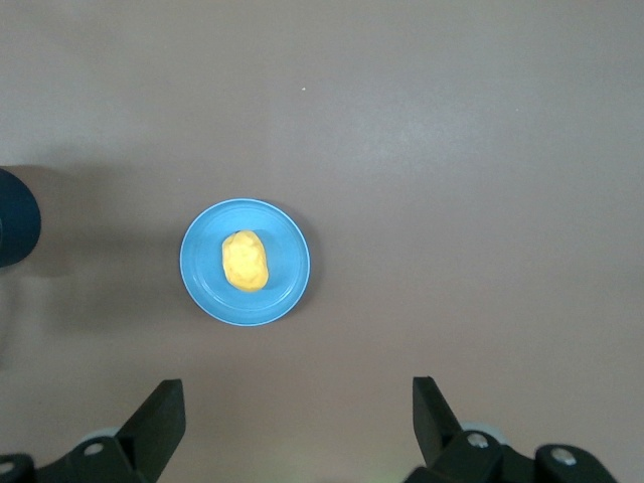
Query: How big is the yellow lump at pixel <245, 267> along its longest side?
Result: About 3.5 inches
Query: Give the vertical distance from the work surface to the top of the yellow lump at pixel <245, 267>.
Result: About 2.2 inches
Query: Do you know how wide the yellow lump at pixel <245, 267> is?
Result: About 2.5 inches
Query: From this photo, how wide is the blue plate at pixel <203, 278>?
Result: About 7.7 inches
